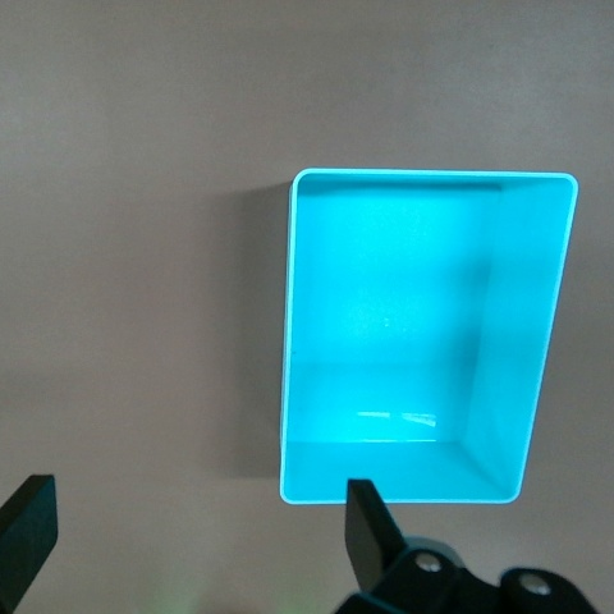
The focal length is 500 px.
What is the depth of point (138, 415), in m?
0.57
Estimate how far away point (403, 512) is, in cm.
60.7
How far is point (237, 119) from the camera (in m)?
0.48
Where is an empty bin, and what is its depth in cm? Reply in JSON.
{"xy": [517, 384], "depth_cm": 48.5}
